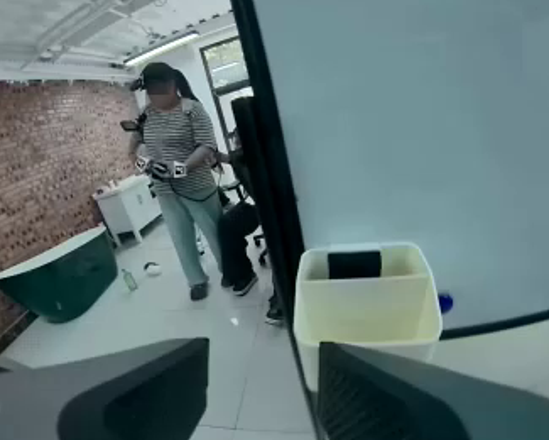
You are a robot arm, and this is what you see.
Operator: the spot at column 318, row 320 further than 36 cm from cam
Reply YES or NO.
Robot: NO
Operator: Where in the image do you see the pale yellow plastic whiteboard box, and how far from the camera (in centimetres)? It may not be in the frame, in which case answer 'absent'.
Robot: column 369, row 312, 22 cm
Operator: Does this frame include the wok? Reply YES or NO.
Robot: NO
